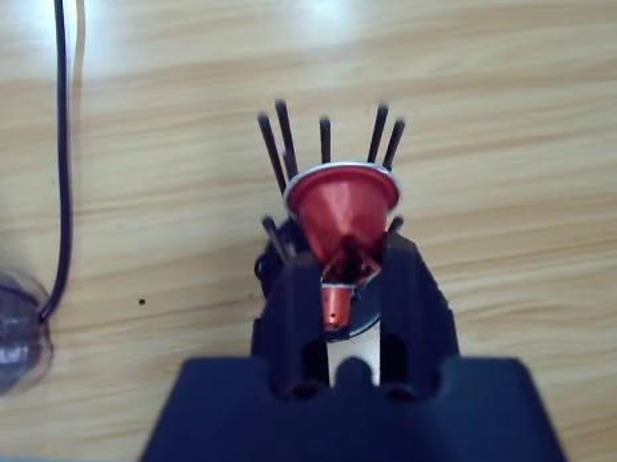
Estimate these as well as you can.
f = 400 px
How far do you reckon the surface at column 296, row 143 is from the surface at column 112, row 437? A rough figure will do. Answer: ~27 centimeters
Distance, the surface at column 229, row 273 to the counter @ column 555, row 128? A rough figure will do. Answer: ~32 centimeters
Depth estimate for the counter @ column 555, row 128, please. A rough figure will do. Answer: ~35 centimeters
Is the surface at column 229, row 273 less than 67 centimeters from the camera? Answer: yes
Could you work out the distance between the surface at column 189, row 185 and the surface at column 555, row 156? A rough figure will do. Answer: ~32 centimeters
Which sits further from the lens, the surface at column 241, row 28 or the surface at column 112, row 437? Answer: the surface at column 241, row 28
